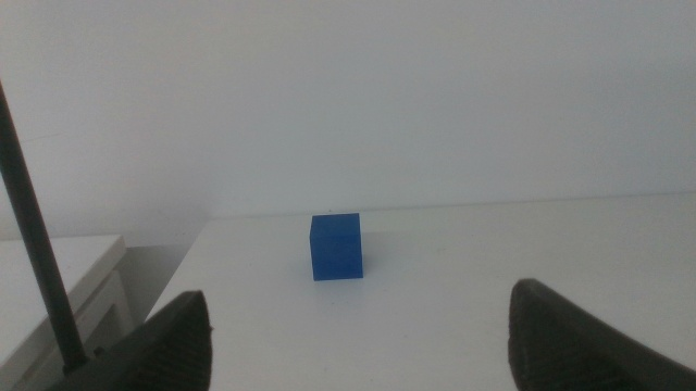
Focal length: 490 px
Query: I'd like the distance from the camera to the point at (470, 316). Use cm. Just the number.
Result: 43.6
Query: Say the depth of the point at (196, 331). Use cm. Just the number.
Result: 10.9
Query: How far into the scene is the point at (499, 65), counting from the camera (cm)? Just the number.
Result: 58.8
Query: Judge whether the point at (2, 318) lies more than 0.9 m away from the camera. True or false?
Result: false
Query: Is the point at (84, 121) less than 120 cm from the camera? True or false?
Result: true
